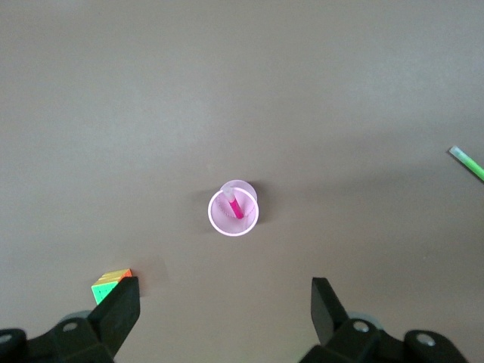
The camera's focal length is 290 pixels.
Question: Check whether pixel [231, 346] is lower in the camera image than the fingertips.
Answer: Yes.

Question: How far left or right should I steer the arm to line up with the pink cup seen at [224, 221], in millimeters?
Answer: Left 30 millimeters.

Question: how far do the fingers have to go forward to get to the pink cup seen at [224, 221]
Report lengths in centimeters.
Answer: 41 centimeters.

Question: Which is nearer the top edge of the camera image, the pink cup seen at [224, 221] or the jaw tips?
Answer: The pink cup seen at [224, 221].

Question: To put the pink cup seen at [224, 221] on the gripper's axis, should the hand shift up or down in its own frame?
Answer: Down.

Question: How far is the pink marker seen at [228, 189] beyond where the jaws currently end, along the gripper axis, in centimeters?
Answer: 35 centimeters.

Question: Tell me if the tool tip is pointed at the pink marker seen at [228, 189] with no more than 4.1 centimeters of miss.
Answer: Yes.

